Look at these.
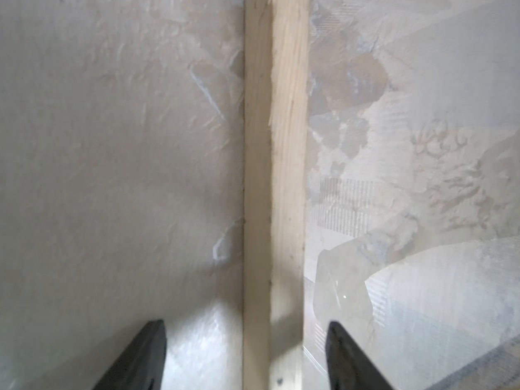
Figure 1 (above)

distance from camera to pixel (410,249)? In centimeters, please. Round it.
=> 16 cm.
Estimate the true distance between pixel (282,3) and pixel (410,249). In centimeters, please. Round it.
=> 14 cm.
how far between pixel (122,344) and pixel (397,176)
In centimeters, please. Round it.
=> 14 cm.
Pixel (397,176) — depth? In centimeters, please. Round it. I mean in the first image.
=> 15 cm.
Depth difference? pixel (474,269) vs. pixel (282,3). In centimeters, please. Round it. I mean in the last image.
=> 11 cm.
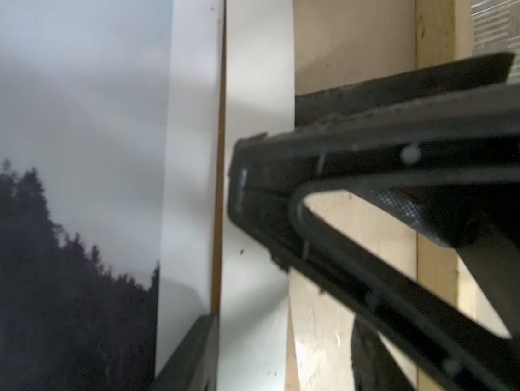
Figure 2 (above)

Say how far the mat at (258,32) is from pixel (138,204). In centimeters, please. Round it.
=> 7 cm.
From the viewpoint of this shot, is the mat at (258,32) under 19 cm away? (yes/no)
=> Yes.
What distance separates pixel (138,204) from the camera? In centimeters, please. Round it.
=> 10 cm.
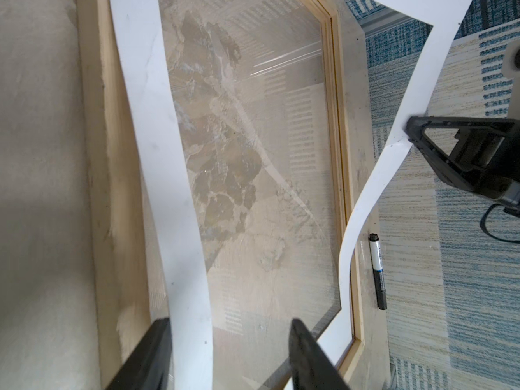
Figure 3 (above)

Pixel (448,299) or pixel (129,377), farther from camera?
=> Pixel (448,299).
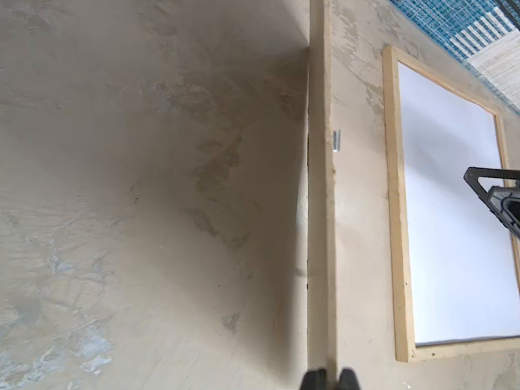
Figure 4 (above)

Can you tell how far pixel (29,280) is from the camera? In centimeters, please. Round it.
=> 31 cm.
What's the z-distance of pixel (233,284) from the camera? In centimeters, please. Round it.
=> 37 cm.
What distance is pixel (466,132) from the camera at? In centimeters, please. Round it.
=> 61 cm.
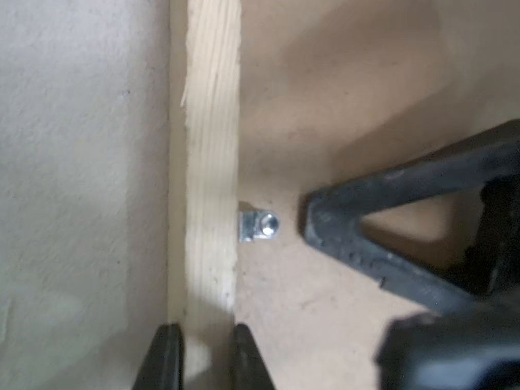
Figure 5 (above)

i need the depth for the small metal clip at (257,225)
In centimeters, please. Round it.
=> 11 cm.
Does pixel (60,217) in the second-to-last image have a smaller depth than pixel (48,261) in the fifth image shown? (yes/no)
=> No.
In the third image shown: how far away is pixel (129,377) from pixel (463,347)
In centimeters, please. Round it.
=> 72 cm.
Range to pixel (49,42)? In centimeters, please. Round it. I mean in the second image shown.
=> 8 cm.
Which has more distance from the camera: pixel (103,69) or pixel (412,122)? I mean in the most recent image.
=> Pixel (412,122).
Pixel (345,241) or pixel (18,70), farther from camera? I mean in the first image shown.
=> Pixel (345,241).
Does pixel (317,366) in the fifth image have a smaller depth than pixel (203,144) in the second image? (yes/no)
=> No.
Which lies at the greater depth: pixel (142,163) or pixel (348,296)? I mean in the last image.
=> Pixel (348,296).
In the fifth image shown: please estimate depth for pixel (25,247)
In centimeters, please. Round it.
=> 9 cm.
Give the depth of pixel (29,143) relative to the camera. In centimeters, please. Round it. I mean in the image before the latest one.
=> 32 cm.
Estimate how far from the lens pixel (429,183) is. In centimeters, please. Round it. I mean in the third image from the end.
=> 59 cm.
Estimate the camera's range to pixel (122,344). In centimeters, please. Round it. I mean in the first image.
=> 9 cm.
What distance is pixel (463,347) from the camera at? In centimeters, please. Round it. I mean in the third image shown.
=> 59 cm.
